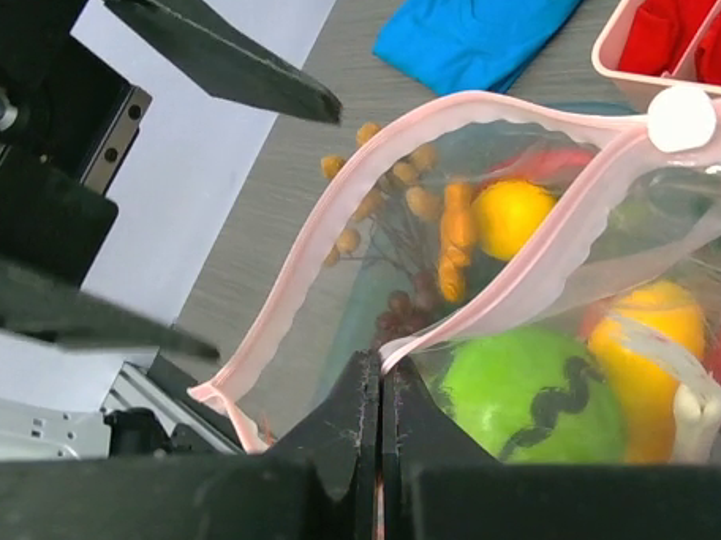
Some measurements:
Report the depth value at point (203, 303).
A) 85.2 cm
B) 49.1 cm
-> A
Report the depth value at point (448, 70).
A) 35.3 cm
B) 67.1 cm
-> B
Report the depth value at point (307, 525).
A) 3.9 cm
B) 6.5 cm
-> A
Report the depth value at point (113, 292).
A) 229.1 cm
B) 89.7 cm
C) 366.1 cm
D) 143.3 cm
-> B
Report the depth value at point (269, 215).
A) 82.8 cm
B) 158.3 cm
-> A
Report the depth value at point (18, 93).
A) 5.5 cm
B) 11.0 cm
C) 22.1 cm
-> C
